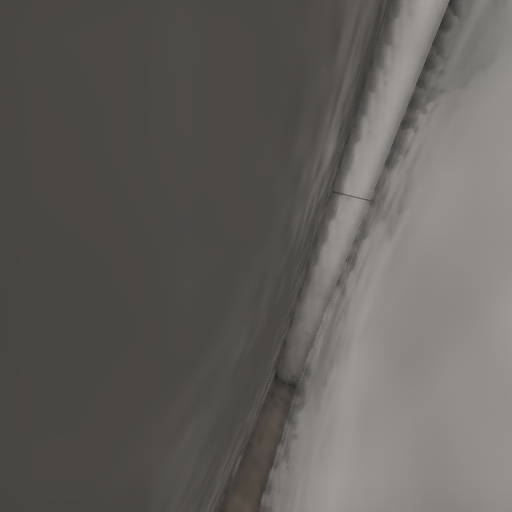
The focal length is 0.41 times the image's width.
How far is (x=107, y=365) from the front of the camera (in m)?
0.10

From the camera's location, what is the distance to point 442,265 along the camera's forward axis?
151 mm

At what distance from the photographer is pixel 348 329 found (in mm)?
391

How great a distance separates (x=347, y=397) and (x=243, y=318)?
5.85 inches

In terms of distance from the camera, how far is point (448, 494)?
0.284ft

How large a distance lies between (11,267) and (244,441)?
1119 mm

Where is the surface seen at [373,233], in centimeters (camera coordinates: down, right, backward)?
(-4.9, 25.3, -48.7)

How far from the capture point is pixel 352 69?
40.8 centimetres

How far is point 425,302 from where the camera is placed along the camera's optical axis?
0.513 ft

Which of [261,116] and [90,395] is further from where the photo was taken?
[261,116]

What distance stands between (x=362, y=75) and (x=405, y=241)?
55.5 centimetres

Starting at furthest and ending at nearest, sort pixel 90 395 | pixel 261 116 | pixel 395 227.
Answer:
pixel 395 227
pixel 261 116
pixel 90 395

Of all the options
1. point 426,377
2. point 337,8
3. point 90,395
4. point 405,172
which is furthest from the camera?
point 405,172

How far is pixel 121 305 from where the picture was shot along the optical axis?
0.301 ft

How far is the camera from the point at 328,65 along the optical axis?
25.6 centimetres

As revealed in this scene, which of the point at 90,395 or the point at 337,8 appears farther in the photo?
the point at 337,8

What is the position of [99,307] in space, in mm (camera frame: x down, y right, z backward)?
(19, -57, -82)

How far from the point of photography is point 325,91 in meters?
0.28

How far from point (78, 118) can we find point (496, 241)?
172 mm

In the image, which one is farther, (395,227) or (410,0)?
(410,0)

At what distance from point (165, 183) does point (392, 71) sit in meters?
0.91

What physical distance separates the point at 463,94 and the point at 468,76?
0.02 meters

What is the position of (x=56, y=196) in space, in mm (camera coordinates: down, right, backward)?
(-16, -52, -59)
